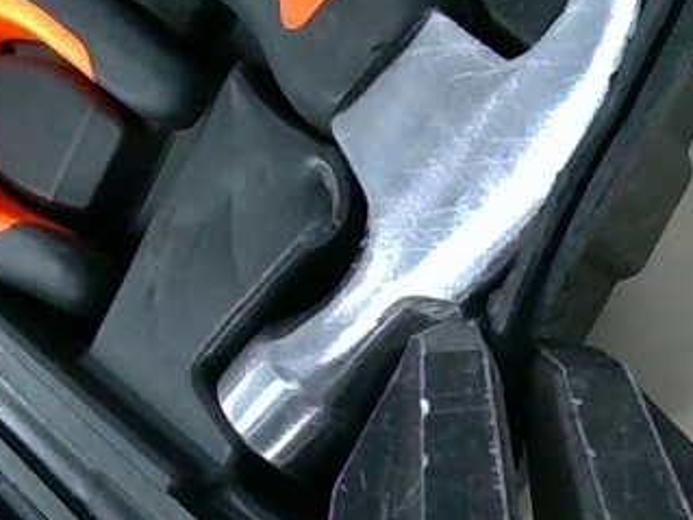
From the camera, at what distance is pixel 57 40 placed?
0.162 meters

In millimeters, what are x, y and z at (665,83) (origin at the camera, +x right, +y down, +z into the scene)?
(37, -21, 99)

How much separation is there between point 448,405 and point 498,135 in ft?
0.134

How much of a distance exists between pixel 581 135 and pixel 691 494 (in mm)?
46

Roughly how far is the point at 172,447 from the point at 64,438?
2.1 centimetres

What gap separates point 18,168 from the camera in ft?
0.545

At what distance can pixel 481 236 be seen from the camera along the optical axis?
10.9 centimetres

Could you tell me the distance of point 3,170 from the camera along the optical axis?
16.9 centimetres

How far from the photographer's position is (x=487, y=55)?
11.6 cm

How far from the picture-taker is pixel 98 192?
159mm

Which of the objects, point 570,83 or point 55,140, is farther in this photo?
point 55,140

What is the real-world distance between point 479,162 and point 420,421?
0.042 meters

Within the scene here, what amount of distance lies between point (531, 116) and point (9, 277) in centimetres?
9.7

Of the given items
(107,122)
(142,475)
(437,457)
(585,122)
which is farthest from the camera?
(107,122)

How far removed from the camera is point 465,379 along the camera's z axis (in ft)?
0.301

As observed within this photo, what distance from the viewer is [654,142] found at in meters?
0.103

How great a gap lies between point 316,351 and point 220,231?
28 millimetres

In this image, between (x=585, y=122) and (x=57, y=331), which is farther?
(x=57, y=331)

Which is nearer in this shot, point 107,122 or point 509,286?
point 509,286

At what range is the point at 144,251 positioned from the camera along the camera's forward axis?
143 mm

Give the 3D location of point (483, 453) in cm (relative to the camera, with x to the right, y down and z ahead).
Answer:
(1.2, 1.6, 7.2)

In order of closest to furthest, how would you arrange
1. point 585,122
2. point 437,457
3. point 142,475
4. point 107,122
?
point 437,457 → point 585,122 → point 142,475 → point 107,122

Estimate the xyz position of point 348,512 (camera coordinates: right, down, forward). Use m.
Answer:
(0.000, 0.022, 0.074)
